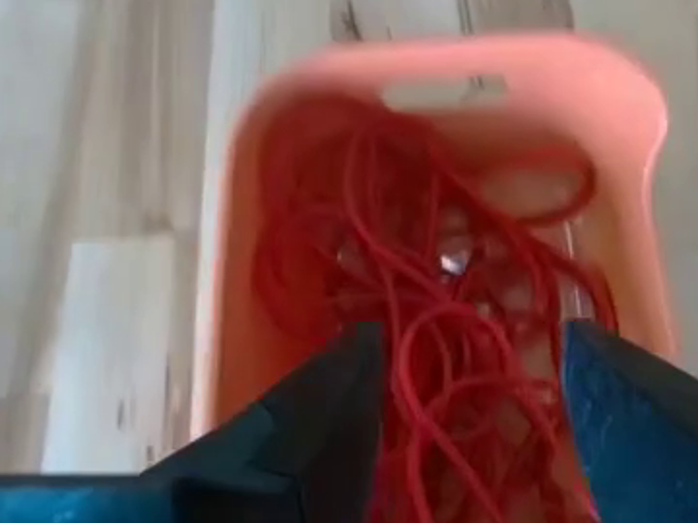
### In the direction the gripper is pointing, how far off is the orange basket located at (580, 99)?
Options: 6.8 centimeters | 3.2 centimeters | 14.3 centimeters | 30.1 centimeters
6.8 centimeters

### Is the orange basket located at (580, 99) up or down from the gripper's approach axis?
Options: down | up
up

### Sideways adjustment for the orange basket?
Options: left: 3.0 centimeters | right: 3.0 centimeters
right: 3.0 centimeters

